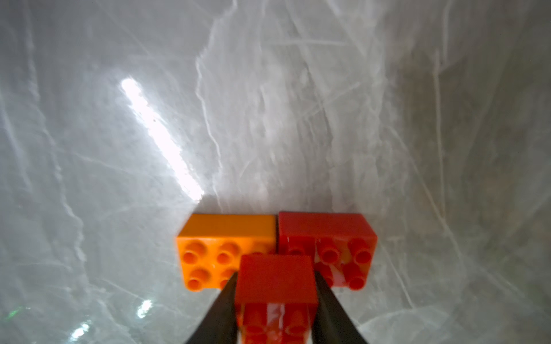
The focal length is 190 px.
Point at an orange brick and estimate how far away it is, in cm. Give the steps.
Pixel: (215, 239)
Endpoints: (178, 252), (274, 252)
Size in the image = 274 - 178 = 96 px
Physical size ≈ 4.7 cm
Depth = focal length · physical size / size in the image = 190 · 4.7 / 96 = 9.3 cm
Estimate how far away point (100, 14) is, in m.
0.077
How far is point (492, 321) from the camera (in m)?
0.147
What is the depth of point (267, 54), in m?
0.083
